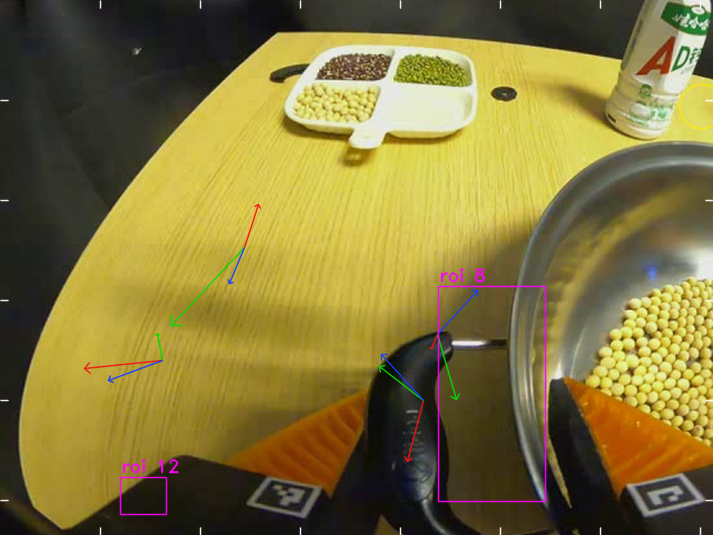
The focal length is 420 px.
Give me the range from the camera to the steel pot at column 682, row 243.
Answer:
around 18.3 centimetres
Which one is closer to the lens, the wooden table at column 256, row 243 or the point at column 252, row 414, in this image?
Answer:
the point at column 252, row 414
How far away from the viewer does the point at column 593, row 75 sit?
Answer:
around 37.7 centimetres
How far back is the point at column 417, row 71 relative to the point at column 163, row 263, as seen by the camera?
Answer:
around 11.0 centimetres
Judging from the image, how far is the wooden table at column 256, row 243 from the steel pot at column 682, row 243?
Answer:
around 25.3 centimetres
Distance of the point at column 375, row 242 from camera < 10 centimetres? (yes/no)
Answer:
no
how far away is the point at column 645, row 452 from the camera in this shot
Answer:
around 7.7 centimetres
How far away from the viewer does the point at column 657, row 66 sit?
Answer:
around 23.0 centimetres
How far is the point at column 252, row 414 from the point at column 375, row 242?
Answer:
around 12.9 centimetres
